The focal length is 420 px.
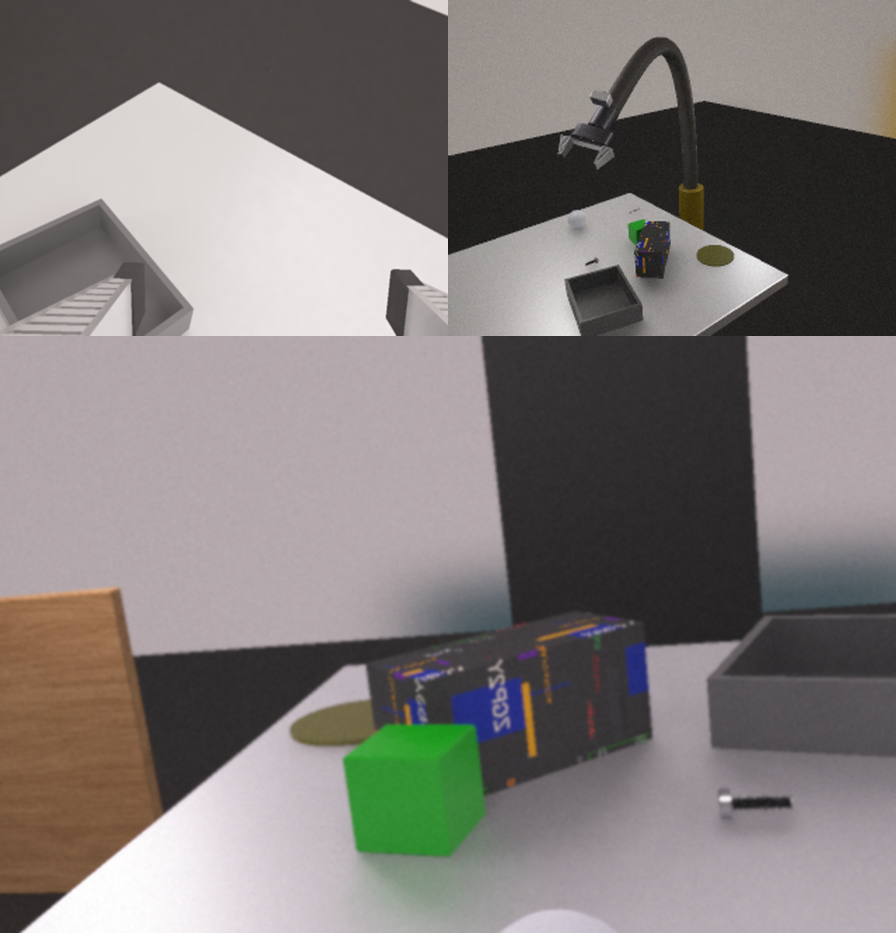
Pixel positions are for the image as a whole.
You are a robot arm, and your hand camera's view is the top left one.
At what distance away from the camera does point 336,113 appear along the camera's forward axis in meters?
2.373

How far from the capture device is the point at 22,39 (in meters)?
2.372

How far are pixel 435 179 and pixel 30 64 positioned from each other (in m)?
2.158

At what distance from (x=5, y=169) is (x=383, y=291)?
5.257ft

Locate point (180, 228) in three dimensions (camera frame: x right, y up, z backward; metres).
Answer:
(-0.053, -0.075, -0.520)

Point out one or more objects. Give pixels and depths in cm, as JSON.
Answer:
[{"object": "tray", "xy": [76, 266], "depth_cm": 46.0}]

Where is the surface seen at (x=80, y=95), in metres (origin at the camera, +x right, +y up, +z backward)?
(-0.701, 0.355, -2.107)

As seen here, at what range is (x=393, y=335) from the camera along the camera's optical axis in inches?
18.16

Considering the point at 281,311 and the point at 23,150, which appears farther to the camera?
the point at 23,150

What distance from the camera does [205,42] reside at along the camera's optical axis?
8.857 ft

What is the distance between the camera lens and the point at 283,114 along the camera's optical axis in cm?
227.4

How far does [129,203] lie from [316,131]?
181.0 cm

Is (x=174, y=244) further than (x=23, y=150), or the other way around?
(x=23, y=150)

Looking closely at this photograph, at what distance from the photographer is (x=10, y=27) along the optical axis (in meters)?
2.438

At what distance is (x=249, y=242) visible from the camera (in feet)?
1.713

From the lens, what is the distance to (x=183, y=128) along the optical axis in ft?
2.156

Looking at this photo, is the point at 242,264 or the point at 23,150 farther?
the point at 23,150

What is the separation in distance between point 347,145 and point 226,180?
1719 mm
